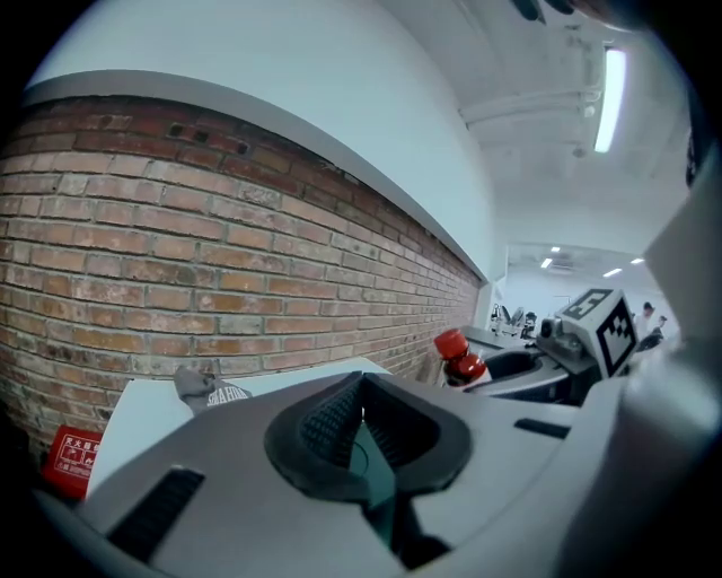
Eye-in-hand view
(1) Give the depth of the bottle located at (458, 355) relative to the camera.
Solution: Close to 142 mm.
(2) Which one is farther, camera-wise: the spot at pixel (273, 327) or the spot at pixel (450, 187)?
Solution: It's the spot at pixel (450, 187).
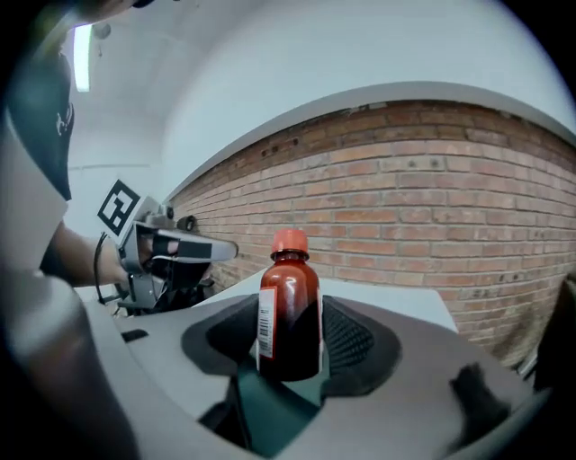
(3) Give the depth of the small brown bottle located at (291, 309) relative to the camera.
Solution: Close to 89 mm.
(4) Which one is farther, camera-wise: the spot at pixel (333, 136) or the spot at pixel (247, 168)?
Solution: It's the spot at pixel (247, 168).
